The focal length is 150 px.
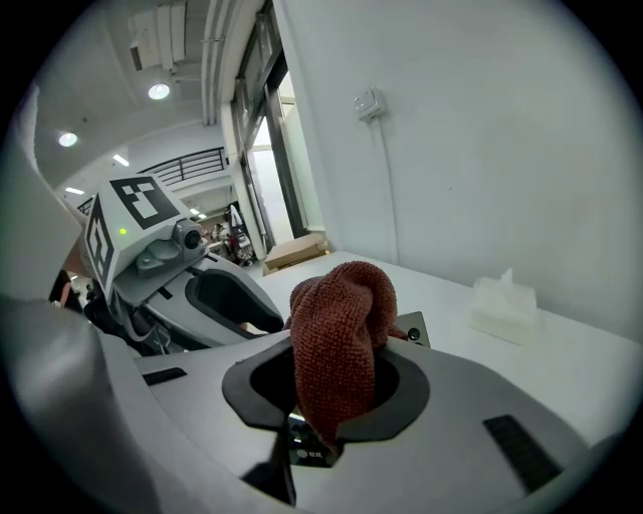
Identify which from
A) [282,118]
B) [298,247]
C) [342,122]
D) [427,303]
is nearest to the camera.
[427,303]

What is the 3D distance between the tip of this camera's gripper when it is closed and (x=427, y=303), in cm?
25.5

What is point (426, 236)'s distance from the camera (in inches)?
14.96

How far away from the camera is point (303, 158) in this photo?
128.6 cm

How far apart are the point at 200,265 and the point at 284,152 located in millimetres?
1745

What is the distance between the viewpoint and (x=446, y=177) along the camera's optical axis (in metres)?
0.283

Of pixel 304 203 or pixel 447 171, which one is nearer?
pixel 447 171

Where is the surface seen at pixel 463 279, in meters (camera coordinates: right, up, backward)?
(0.363, -0.068, -0.318)

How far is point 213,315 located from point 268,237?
3.188 metres

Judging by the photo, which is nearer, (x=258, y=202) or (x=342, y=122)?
(x=342, y=122)

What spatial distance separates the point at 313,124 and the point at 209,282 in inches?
28.27

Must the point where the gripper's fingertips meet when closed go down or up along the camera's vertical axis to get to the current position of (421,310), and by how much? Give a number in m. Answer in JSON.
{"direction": "down", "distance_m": 0.053}

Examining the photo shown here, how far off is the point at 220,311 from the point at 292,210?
5.148 ft

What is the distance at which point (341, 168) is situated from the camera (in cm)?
53.8

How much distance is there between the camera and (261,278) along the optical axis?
0.582 meters

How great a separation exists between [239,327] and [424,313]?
28.4 cm

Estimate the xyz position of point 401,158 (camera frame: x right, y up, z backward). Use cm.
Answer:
(20.7, 26.7, -35.5)

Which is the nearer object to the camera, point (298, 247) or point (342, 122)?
point (342, 122)

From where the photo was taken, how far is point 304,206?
1.586m

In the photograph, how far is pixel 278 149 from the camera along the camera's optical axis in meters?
1.406

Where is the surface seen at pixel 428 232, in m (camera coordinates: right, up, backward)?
(0.282, 0.060, -0.372)

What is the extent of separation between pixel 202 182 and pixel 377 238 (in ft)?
17.163

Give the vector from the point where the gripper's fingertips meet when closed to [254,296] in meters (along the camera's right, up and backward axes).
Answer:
(-0.065, 0.010, -0.035)

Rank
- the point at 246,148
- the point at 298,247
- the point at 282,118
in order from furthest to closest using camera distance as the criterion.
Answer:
the point at 246,148 → the point at 282,118 → the point at 298,247

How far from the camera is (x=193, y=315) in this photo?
8.2cm

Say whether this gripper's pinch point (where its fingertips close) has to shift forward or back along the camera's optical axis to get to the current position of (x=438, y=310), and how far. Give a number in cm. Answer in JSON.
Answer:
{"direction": "forward", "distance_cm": 12.3}

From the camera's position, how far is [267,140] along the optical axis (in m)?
2.341
